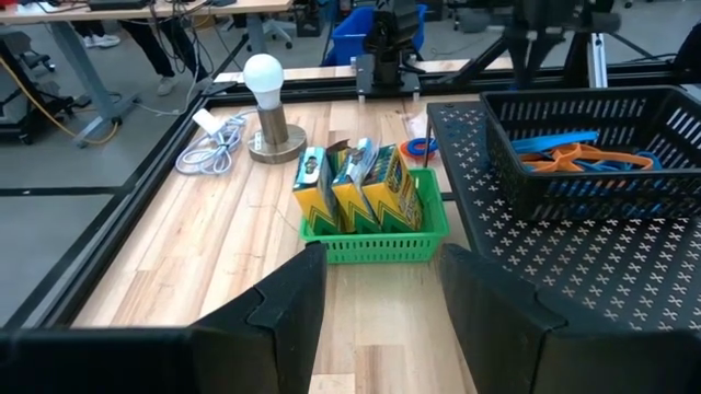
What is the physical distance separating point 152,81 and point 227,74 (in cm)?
272.8

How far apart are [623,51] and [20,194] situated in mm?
4302

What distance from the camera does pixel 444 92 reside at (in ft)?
2.300

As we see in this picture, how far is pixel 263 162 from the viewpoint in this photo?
56.5 centimetres

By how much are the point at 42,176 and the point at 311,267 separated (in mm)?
2678

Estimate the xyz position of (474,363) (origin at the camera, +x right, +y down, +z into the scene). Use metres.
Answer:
(0.029, 0.039, 0.084)

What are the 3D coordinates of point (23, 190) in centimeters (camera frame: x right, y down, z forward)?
(-184.7, -5.3, 196.3)

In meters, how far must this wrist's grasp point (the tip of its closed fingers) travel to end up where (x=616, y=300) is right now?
0.174

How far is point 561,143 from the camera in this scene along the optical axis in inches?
11.07

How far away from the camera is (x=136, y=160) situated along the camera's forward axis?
83.67 inches

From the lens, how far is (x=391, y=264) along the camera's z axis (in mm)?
399

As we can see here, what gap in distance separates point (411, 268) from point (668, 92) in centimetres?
27.3

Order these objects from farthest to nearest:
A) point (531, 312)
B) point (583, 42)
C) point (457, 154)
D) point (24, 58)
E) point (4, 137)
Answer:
point (24, 58) > point (4, 137) > point (583, 42) > point (457, 154) > point (531, 312)

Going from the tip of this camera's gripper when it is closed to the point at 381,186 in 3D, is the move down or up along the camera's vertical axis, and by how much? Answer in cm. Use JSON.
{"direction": "up", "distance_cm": 3.3}

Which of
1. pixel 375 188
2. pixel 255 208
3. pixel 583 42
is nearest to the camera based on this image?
pixel 375 188

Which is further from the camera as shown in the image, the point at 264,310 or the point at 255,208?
the point at 255,208

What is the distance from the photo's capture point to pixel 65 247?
1.620 meters

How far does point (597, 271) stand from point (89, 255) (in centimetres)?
50.6

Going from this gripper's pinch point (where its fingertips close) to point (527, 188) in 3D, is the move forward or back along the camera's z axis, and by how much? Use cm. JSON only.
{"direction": "forward", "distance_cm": 11.7}

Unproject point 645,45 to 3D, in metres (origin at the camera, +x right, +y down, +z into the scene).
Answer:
(2.382, -1.265, 2.860)

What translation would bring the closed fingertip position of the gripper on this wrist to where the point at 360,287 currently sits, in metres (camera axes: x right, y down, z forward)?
(-0.002, 0.074, 0.270)

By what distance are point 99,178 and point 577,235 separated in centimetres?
239.7

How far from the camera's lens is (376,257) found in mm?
391

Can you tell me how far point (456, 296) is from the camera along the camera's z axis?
9.3cm

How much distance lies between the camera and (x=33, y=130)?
235.0cm

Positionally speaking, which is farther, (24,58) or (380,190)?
(24,58)

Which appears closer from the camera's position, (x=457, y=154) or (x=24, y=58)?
(x=457, y=154)
